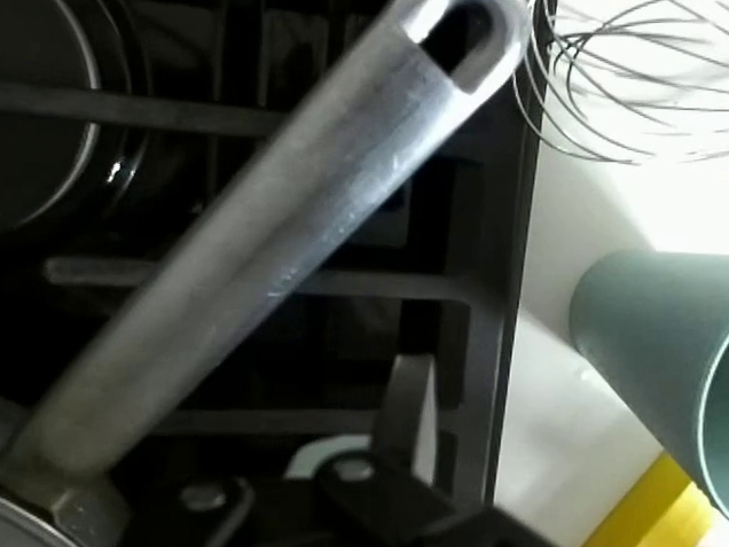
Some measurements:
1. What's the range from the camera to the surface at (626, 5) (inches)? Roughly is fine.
approximately 13 inches
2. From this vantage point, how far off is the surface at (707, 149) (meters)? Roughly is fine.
approximately 0.35 meters
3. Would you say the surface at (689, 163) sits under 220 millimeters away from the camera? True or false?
false
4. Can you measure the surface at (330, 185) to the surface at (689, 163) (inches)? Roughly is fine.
approximately 9 inches
